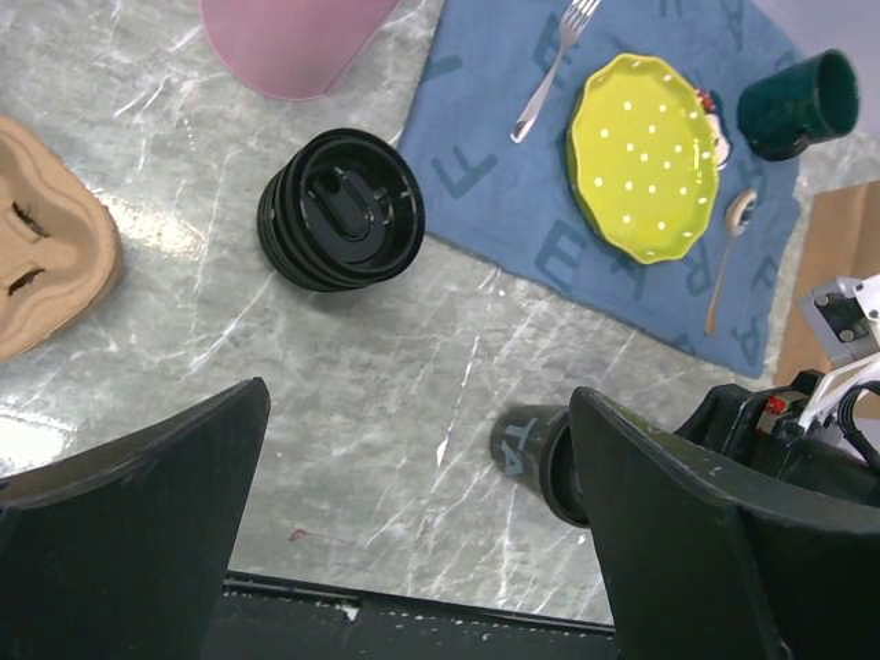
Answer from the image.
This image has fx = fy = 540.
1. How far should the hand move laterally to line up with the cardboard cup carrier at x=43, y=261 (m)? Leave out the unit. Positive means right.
-0.207
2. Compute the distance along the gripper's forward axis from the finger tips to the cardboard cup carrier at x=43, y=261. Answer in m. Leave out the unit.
0.127
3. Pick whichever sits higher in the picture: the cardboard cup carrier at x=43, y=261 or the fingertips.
the cardboard cup carrier at x=43, y=261
